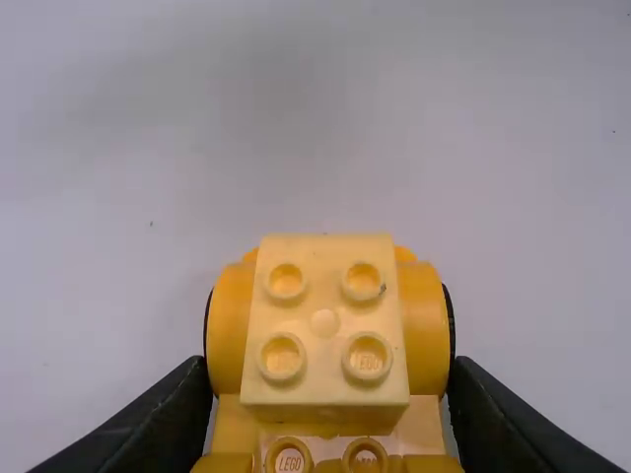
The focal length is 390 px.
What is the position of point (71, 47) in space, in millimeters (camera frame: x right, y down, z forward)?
(-144, -110, 217)

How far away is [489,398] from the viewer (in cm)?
7.7

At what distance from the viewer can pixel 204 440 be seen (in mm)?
70

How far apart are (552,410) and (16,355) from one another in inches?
6.18

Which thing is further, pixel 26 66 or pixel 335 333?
pixel 26 66

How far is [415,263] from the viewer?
0.322ft

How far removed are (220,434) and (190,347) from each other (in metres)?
0.039

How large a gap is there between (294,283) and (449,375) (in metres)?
0.046

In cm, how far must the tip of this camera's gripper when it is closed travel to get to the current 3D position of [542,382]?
6.3

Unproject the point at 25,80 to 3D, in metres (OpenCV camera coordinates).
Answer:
(-0.157, -0.084, 0.200)

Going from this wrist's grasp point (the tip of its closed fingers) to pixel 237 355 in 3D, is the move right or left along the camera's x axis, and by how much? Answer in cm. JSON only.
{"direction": "left", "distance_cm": 2.0}

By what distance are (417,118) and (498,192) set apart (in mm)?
52

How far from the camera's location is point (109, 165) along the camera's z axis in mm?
163

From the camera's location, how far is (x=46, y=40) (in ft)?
0.730

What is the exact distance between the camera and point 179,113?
181mm

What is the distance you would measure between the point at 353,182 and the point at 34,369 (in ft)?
0.401

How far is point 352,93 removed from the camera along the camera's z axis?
0.613 feet

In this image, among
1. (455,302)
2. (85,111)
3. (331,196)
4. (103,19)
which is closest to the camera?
(455,302)

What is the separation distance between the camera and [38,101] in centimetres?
19.0

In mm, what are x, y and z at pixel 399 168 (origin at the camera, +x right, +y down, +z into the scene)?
(31, -29, 157)

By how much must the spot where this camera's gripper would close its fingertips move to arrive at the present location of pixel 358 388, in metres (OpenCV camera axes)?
(0.006, -0.007, -0.024)

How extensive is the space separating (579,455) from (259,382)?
0.055 metres

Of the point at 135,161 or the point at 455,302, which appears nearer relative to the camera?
the point at 455,302

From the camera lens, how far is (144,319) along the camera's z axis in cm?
12.2

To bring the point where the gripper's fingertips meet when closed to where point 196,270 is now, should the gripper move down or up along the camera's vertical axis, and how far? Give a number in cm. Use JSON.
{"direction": "up", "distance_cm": 2.4}

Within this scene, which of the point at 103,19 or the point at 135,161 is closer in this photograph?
the point at 135,161

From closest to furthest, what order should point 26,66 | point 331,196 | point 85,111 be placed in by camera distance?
point 331,196
point 85,111
point 26,66
